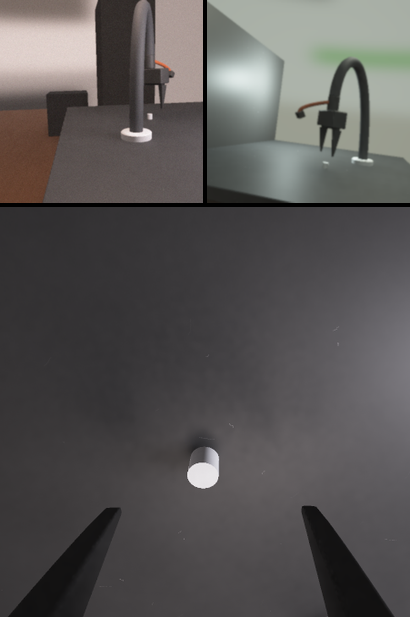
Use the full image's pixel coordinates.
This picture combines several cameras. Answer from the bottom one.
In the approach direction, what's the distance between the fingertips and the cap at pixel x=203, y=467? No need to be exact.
3 centimeters

